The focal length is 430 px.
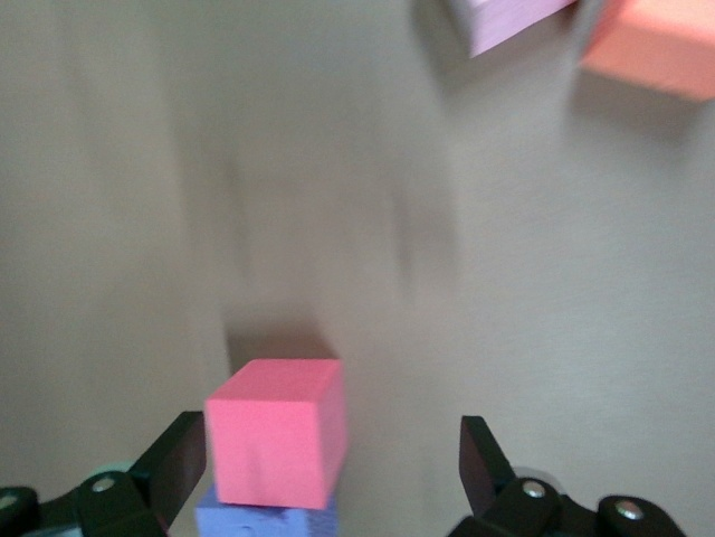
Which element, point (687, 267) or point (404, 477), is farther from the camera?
point (404, 477)

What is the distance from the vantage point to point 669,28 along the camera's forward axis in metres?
0.16

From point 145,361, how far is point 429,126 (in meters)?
0.24

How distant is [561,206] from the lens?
22.9cm

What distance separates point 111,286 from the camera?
0.30 m

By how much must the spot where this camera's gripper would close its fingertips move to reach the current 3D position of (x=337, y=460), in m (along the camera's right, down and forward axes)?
(-0.003, 0.046, 0.086)

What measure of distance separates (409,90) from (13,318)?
1.066ft

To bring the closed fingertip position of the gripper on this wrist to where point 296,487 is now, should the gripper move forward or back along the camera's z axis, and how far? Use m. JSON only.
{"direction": "forward", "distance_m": 0.055}

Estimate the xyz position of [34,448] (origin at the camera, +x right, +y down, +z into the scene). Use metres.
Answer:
(-0.254, 0.135, 0.333)

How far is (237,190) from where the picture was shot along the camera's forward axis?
0.877 feet

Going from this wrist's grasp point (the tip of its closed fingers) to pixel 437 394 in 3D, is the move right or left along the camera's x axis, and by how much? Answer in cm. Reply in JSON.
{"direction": "right", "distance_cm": 5.6}

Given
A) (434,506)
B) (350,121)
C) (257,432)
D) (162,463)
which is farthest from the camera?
(434,506)

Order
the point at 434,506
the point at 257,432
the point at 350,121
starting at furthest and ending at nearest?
the point at 434,506, the point at 350,121, the point at 257,432

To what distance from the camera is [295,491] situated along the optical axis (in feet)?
0.72

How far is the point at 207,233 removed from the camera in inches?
10.86

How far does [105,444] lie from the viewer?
31.9 cm

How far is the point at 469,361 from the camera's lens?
0.825 feet

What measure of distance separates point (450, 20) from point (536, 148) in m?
0.08

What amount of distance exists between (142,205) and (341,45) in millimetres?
162

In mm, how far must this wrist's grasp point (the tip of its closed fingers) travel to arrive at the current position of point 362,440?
118

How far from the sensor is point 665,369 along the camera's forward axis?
0.752 ft

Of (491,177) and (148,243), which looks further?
(148,243)

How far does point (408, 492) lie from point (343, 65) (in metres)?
0.26

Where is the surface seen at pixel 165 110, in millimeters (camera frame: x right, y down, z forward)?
(-122, -102, 269)

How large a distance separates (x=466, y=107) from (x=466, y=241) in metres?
0.07

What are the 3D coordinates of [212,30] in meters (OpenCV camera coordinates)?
(-0.088, -0.144, 0.256)

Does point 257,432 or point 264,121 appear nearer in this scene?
point 257,432
